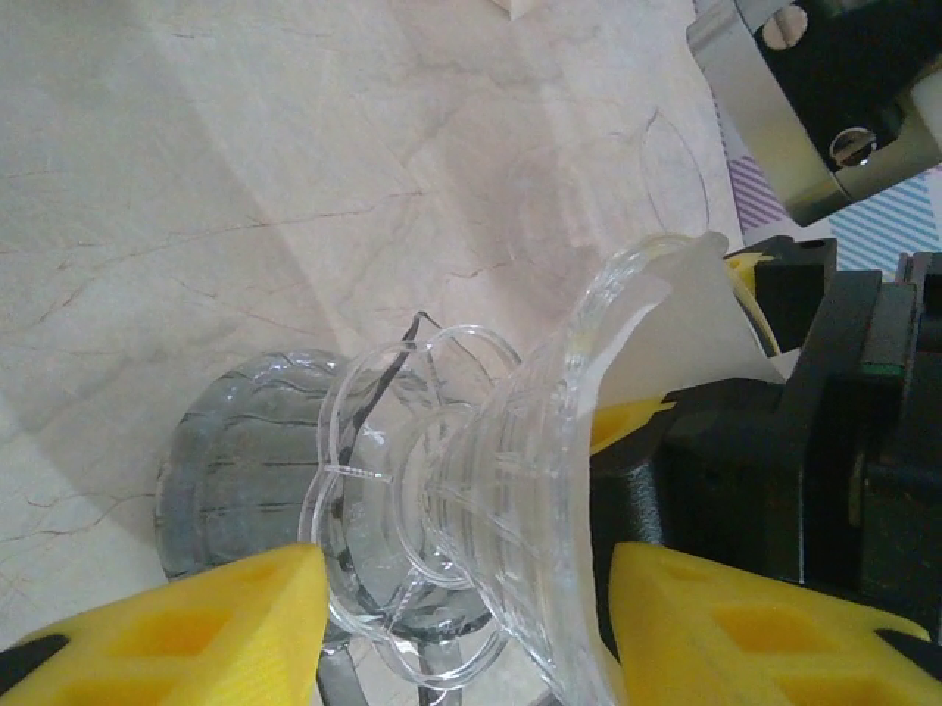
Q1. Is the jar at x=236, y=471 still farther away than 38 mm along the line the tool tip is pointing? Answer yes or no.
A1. yes

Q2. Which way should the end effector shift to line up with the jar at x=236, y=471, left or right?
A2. left

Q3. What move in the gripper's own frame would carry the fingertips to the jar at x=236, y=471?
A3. left by 71 mm, down by 38 mm, forward by 77 mm

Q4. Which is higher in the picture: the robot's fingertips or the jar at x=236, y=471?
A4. the jar at x=236, y=471

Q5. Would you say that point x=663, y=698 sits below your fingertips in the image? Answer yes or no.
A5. yes

